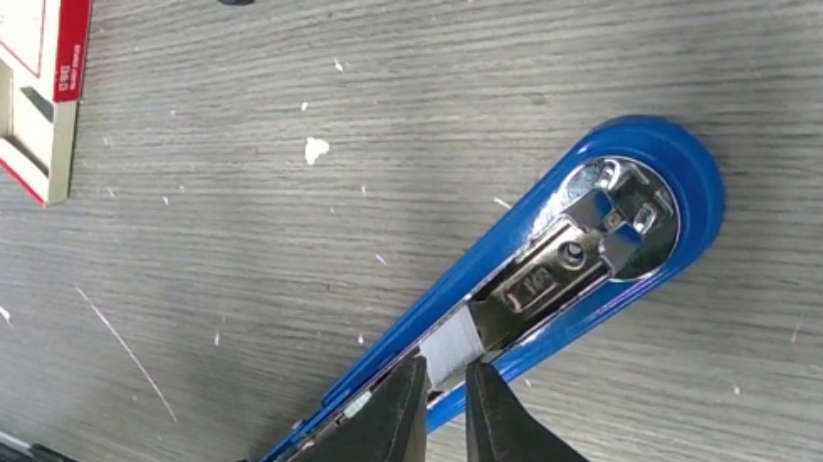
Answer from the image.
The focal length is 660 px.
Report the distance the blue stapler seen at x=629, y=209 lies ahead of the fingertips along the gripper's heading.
~20 mm.

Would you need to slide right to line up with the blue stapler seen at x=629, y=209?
Yes.

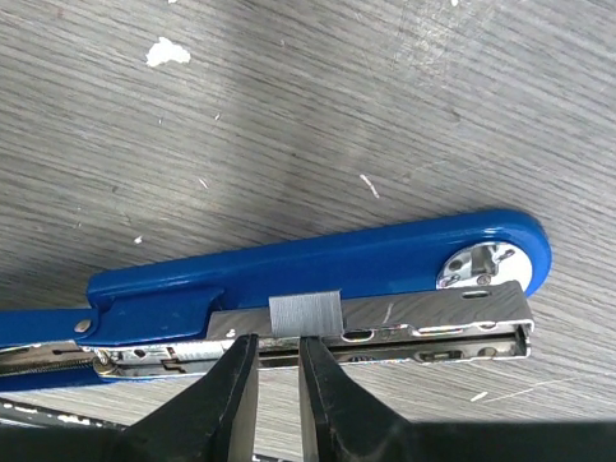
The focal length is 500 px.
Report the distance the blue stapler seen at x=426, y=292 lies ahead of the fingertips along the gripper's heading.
~9 mm.

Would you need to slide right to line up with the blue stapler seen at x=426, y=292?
Yes.

